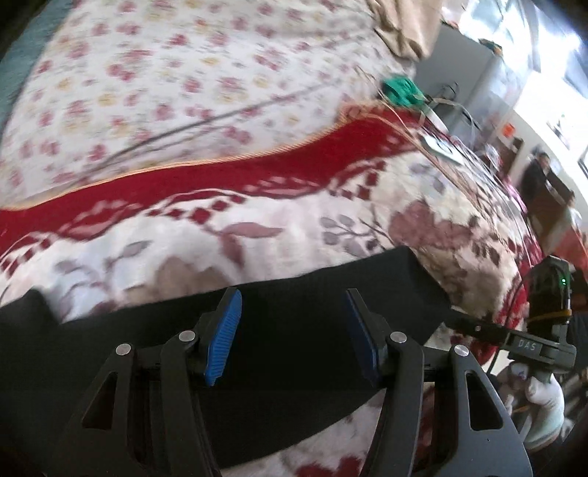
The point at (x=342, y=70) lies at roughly 0.390 m from the camera.
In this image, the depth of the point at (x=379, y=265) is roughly 0.240 m.
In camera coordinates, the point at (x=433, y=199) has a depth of 0.304 m.
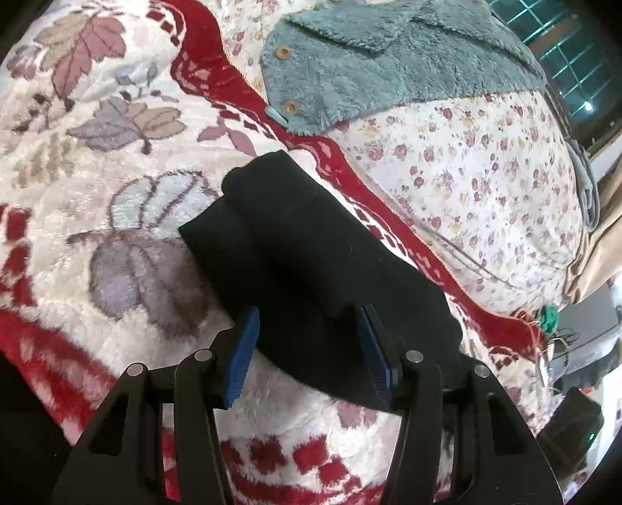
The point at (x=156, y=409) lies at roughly 0.058 m from the camera.
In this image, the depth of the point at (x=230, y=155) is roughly 0.216 m.
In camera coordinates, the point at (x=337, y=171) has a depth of 0.363 m.
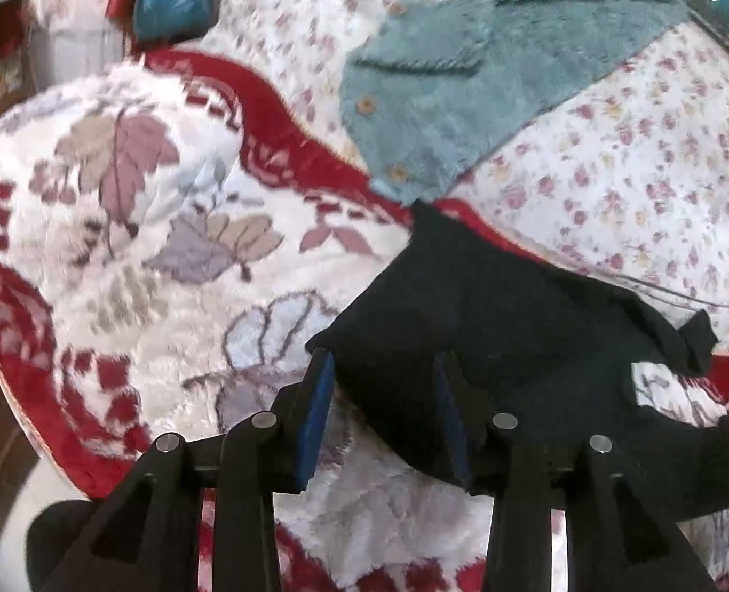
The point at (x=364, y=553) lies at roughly 0.140 m from the camera.
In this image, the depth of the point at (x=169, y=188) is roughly 0.300 m.
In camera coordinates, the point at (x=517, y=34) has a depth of 0.332 m.
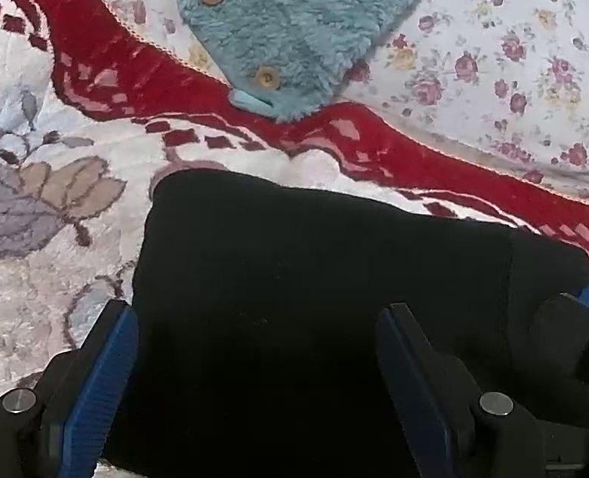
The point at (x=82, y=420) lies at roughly 0.074 m from the camera.
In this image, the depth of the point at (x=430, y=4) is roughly 0.433 m.
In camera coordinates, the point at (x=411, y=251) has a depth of 0.205 m.
